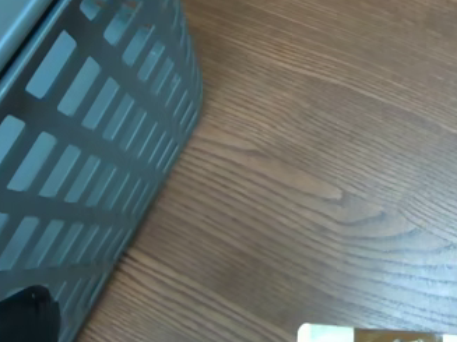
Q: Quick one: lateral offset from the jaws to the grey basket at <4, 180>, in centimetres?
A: Looks like 10.6cm left.
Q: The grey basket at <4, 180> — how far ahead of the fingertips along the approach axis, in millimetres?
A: The grey basket at <4, 180>: 74mm.
